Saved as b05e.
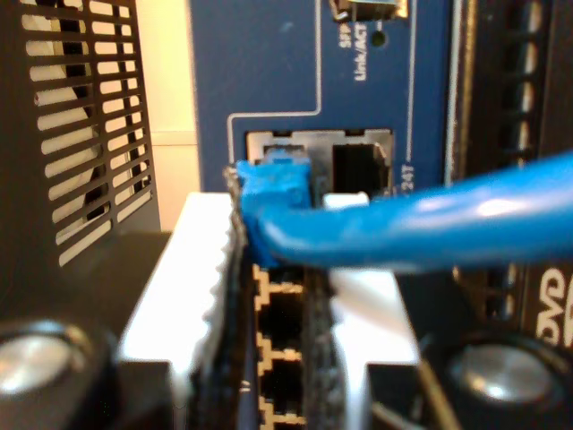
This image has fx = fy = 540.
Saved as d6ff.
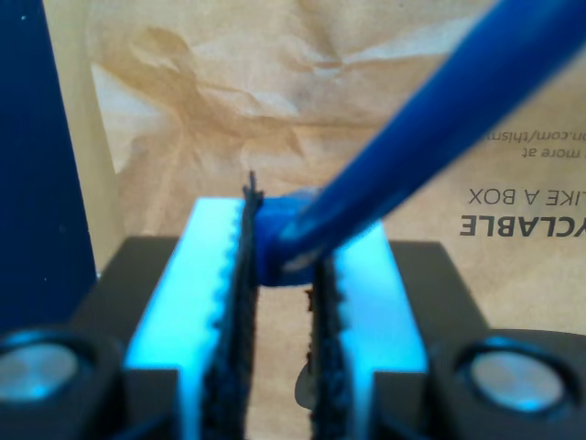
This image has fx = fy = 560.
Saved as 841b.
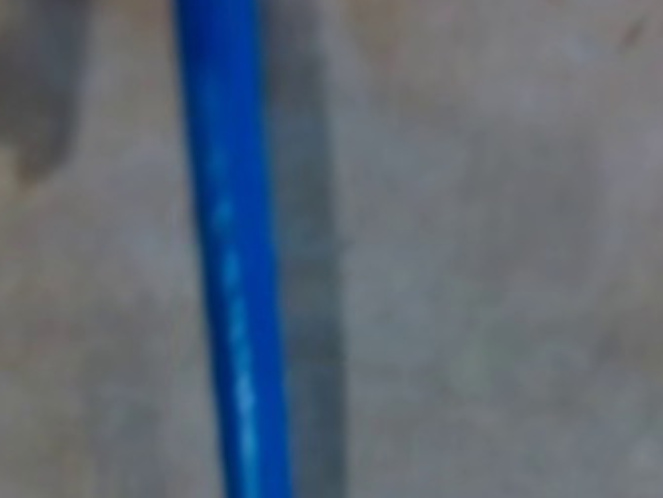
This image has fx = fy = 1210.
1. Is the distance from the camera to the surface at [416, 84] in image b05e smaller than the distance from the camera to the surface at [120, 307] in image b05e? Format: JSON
{"result": false}
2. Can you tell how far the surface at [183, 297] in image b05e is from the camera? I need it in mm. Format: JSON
{"result_mm": 75}
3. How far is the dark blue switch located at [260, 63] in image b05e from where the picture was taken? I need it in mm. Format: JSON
{"result_mm": 98}
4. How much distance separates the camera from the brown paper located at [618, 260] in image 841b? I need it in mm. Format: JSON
{"result_mm": 128}
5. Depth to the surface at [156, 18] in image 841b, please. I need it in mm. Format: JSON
{"result_mm": 125}
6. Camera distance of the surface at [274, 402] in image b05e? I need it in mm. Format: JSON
{"result_mm": 122}
